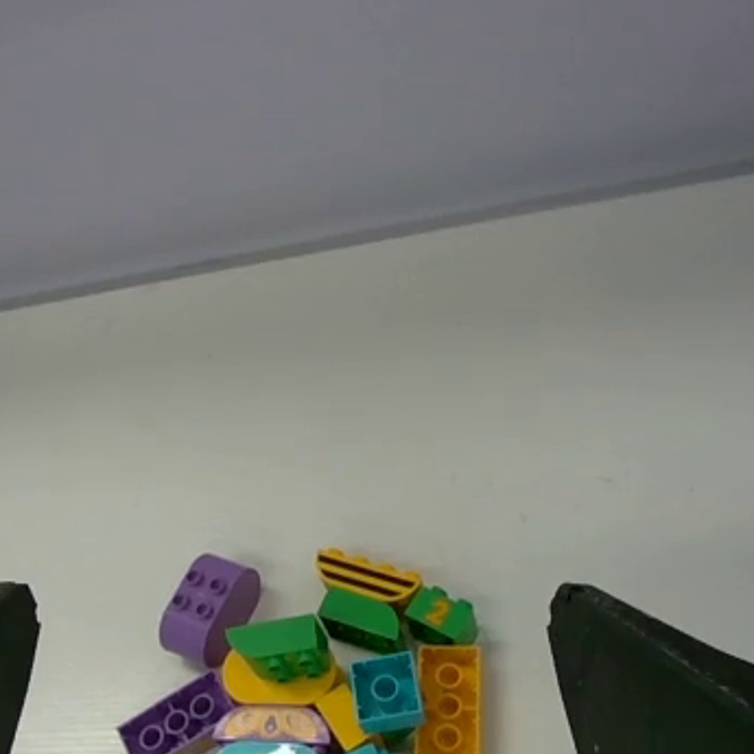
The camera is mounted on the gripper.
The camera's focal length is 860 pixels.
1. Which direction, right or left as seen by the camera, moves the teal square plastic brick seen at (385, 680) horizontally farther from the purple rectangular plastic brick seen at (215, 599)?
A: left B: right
B
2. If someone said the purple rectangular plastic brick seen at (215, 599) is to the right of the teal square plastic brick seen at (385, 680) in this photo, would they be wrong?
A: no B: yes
B
